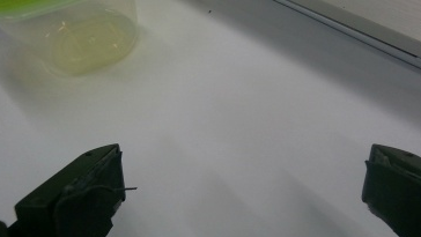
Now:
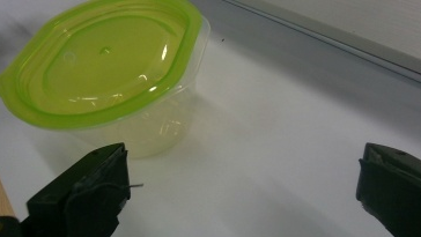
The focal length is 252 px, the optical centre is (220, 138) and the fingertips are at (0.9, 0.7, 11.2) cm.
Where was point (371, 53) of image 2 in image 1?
[352, 27]
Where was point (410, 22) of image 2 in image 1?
[399, 1]
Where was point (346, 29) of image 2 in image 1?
[334, 3]
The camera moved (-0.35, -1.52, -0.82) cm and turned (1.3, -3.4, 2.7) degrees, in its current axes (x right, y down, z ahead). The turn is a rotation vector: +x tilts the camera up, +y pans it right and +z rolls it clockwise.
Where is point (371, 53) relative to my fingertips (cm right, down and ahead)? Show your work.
Same point in image 1: (352, 27)
Lens distortion: small
Corrected for the turn = (352, 27) rotated by (-1.3, 3.4, -2.7) degrees = (365, 24)
Parallax in y = 24 - 53 = -29 px
Pixels from centre = 24 - 138 = -114 px
Depth = (focal length * move down - pixels from centre * move ahead) / parallax = (252 * (-1.52) - (-114) * (-0.82)) / (-29) = (-383.04 - 93.48) / (-29) = -476.52 / (-29) = 16.4 cm
Right of the camera = (x - centre x) * depth / focal length = (371 - 220) * 16.4 / 252 = 9.8 cm
Down from the camera = (y - centre y) * depth / focal length = (53 - 138) * 16.4 / 252 = -5.5 cm
From the fingertips = (right, down, depth) - fingertips = (9.8, -5.5, 16.4) - (0.9, 0.7, 11.2) = (8.9, -6.2, 5.2) cm
Between the fingers? no
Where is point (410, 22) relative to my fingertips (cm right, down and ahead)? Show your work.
Same point in image 1: (399, 1)
Lens distortion: small
Corrected for the turn = (399, 1) rotated by (-1.3, 3.4, -2.7) degrees = (413, -6)
Parallax in y = -6 - 22 = -28 px
Pixels from centre = -6 - 138 = -144 px
Depth = (focal length * move down - pixels from centre * move ahead) / parallax = (252 * (-1.52) - (-144) * (-0.82)) / (-28) = (-383.04 - 118.08) / (-28) = -501.12 / (-28) = 17.9 cm
Right of the camera = (x - centre x) * depth / focal length = (410 - 220) * 17.9 / 252 = 13.5 cm
Down from the camera = (y - centre y) * depth / focal length = (22 - 138) * 17.9 / 252 = -8.2 cm
From the fingertips = (right, down, depth) - fingertips = (13.5, -8.2, 17.9) - (0.9, 0.7, 11.2) = (12.6, -8.9, 6.7) cm
Between the fingers? no
